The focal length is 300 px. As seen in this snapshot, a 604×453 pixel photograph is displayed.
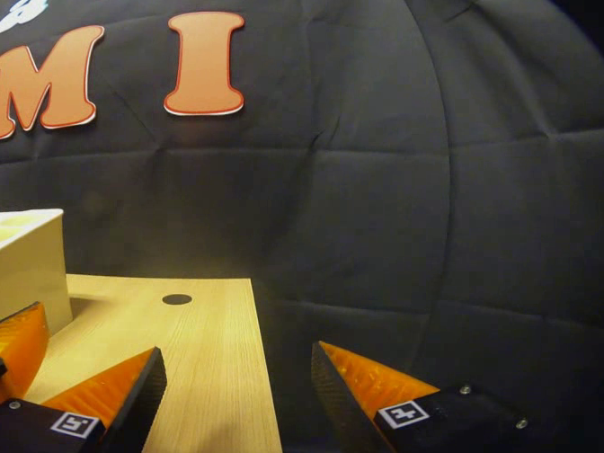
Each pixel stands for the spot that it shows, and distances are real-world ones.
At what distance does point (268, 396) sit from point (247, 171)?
1.555 feet

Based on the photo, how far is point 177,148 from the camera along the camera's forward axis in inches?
20.88

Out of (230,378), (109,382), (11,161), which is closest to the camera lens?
(109,382)

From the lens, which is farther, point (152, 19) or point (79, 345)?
point (152, 19)

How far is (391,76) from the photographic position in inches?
22.46

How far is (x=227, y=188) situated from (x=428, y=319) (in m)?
0.58

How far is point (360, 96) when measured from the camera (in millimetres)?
581

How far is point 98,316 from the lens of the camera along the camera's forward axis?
0.35 meters

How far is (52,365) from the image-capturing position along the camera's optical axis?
0.20 meters

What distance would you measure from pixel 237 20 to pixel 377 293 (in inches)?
30.26

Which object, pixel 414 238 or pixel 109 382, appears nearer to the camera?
pixel 109 382

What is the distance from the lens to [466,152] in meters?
0.56

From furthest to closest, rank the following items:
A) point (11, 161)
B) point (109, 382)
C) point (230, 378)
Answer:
1. point (11, 161)
2. point (230, 378)
3. point (109, 382)

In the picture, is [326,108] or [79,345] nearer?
[79,345]

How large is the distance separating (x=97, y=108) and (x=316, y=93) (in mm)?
478

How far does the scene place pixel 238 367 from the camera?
286 millimetres

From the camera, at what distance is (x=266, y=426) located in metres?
0.19

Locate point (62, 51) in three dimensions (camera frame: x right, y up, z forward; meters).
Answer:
(-0.508, 0.483, 0.376)

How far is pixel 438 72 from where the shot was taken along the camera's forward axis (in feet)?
1.83

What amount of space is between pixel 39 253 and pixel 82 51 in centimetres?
54.1

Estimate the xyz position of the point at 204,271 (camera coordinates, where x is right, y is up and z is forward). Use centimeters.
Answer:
(-21.3, -11.6, 60.9)

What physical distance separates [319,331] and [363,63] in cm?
72.2

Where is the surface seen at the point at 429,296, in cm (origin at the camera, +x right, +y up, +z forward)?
(31.2, -17.9, 62.7)
